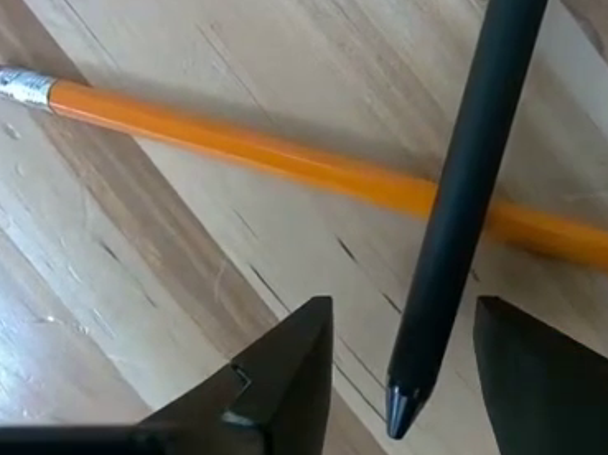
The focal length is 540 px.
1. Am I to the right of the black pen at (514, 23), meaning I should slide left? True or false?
false
